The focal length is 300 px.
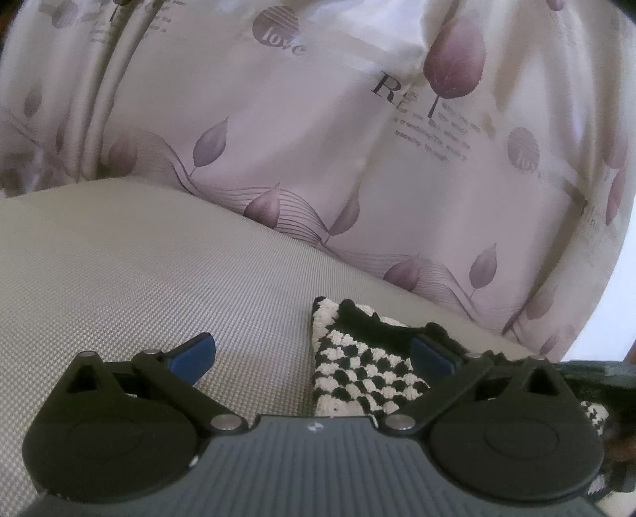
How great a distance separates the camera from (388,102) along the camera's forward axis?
398mm

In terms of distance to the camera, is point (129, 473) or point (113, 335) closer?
point (129, 473)

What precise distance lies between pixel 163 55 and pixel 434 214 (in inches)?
19.70

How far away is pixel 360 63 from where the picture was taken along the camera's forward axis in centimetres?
38.0

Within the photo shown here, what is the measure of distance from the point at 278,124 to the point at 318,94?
3.08 inches

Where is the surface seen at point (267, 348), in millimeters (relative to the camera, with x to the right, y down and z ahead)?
(-37, 63, 220)

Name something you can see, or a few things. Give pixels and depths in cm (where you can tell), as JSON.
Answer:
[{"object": "pale curtain", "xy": [318, 139], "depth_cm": 42.5}, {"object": "small knitted garment", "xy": [358, 378]}]

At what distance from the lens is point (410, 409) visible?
0.216 ft

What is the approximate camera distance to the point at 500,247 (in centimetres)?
45.9

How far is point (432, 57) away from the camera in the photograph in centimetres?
31.0

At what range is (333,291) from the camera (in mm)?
362

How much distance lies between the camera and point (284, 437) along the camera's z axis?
0.06 meters

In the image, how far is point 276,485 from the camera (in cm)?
4.2

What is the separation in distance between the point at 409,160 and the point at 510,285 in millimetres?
318

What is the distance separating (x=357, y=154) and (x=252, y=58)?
9.04 inches

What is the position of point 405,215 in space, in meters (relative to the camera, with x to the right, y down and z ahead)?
(0.137, -0.077, 0.436)

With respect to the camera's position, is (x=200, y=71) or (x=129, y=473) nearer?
(x=129, y=473)
